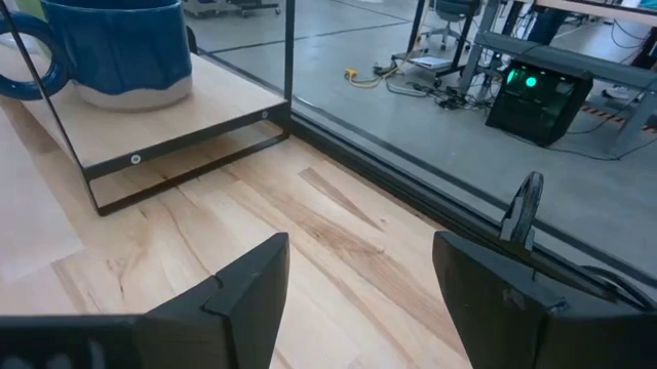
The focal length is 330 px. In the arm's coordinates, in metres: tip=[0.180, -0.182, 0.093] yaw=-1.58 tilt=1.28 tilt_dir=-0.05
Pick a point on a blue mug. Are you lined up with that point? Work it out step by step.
Blue mug: at (115, 40)
Going straight down, the gripper lands: below the picture
Offset right in the picture ≈ -0.185 m
Offset up in the picture ≈ 0.209 m
Picture right, in the arm's axes = (cos(yaw), sin(yaw)) = (cos(-1.58), sin(-1.58)) = (-0.009, -1.000)
Picture up, in the arm's axes = (-sin(yaw), cos(yaw)) = (1.000, -0.009)
Move = offset right * picture right + offset up * picture up = -0.185 * (-0.009, -1.000) + 0.209 * (1.000, -0.009) = (0.211, 0.183) m
New position = tip + move = (0.180, -0.182) + (0.211, 0.183) = (0.391, 0.001) m
Length of the move = sqrt(0.211^2 + 0.183^2) = 0.279 m
Lined up (within 0.02 m)? 0.279 >= 0.02, so no
